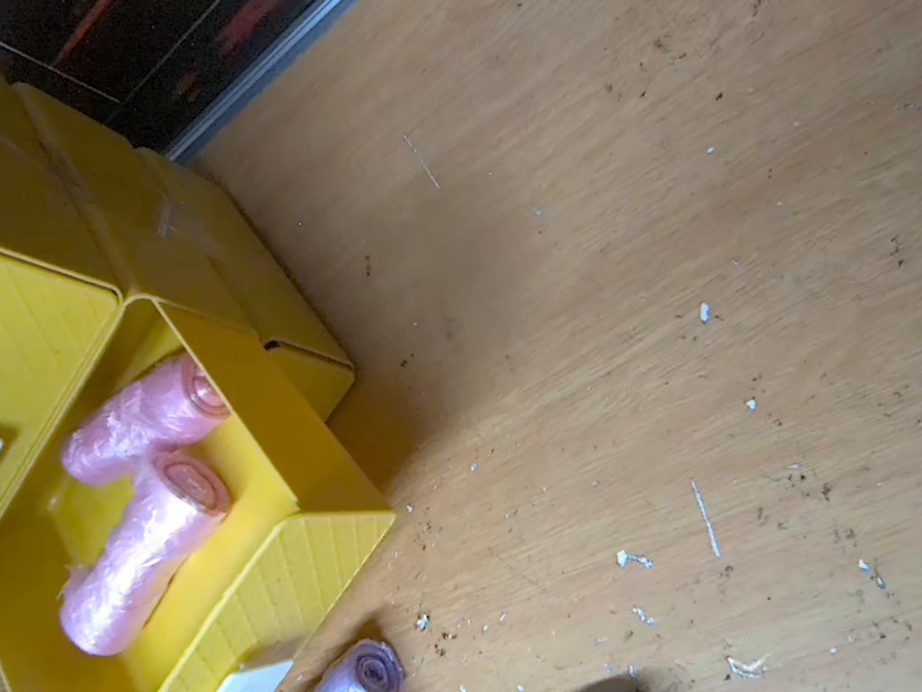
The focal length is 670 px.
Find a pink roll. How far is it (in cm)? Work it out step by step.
Location: (177, 509)
Edges: (70, 637), (201, 462)
Size in pixels = √((201 − 70)² + (637 − 462)²) = 219 px
True size ≈ 10.3 cm
Distance from the camera = focal length × true size ÷ size in pixels = 670 × 10.3 ÷ 219 = 31.5 cm
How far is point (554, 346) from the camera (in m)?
0.345
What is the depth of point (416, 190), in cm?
41.1
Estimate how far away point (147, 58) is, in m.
0.512
